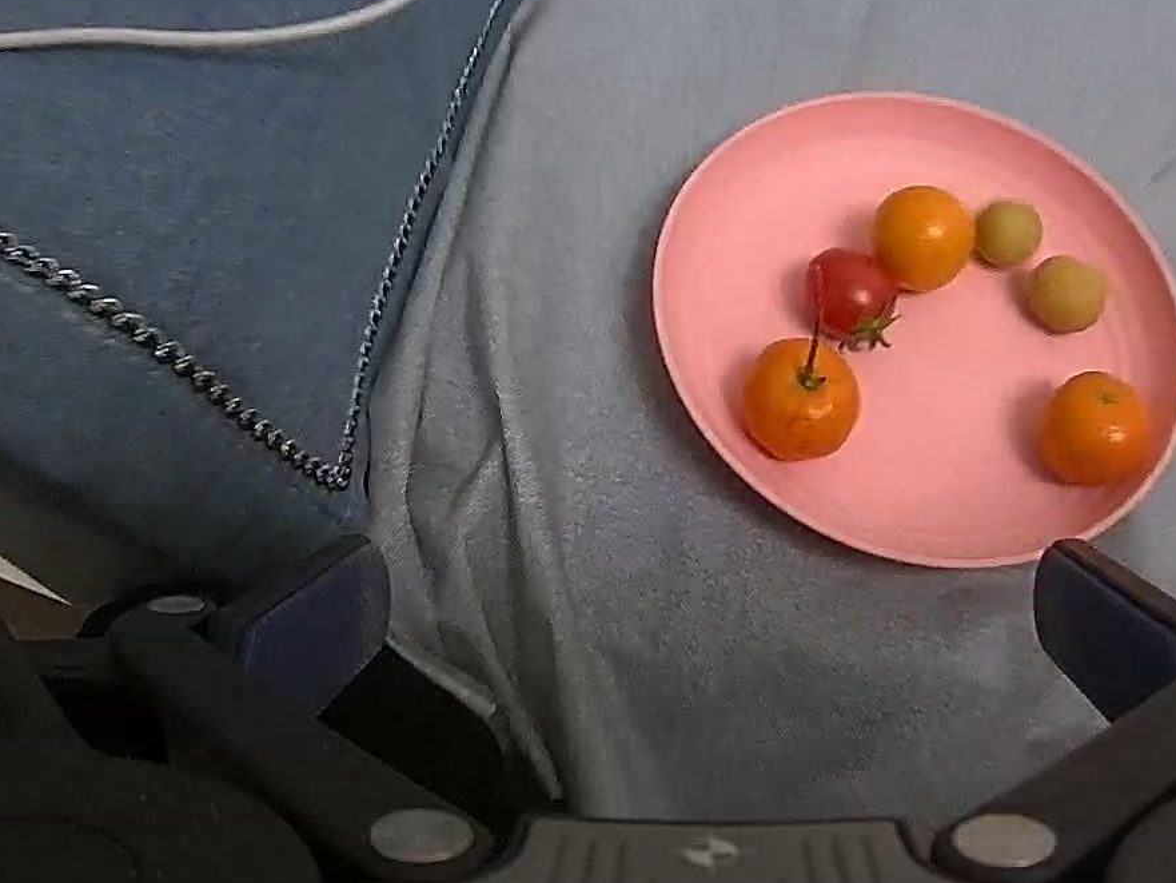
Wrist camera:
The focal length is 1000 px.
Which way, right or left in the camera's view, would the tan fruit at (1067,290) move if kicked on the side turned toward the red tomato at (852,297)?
right
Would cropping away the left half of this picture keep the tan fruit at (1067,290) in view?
yes
